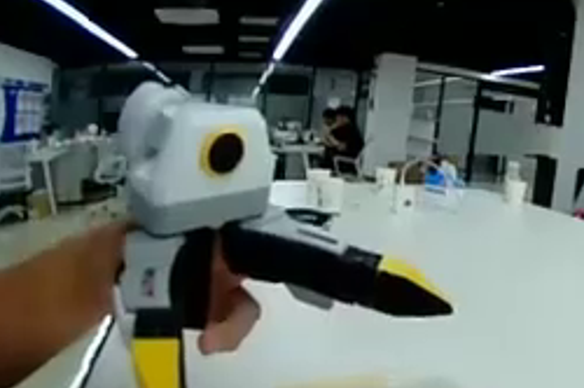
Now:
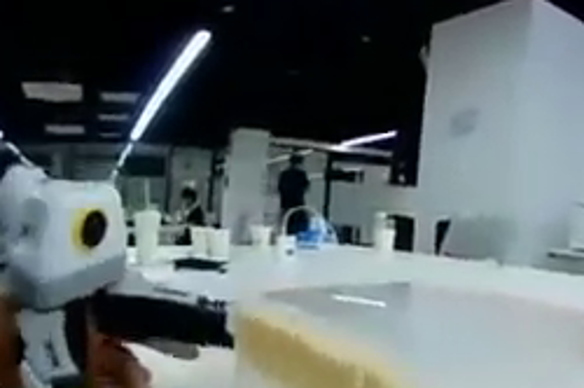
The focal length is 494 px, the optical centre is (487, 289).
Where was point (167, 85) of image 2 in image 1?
[307, 10]
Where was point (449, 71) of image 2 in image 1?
out of view
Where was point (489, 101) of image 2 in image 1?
out of view
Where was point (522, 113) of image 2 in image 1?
out of view
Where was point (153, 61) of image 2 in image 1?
out of view
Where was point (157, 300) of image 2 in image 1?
moved
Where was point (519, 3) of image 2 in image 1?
out of view
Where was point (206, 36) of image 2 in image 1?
out of view
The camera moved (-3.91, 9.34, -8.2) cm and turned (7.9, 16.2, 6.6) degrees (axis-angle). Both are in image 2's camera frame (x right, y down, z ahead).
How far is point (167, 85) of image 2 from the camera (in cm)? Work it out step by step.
Match in image 1: (307, 10)
Lens distortion: too large to triangulate
Depth ≈ 436.5 cm
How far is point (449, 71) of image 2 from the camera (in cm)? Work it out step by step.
Match in image 1: out of view, so can't triangulate
Depth ≈ 351.4 cm
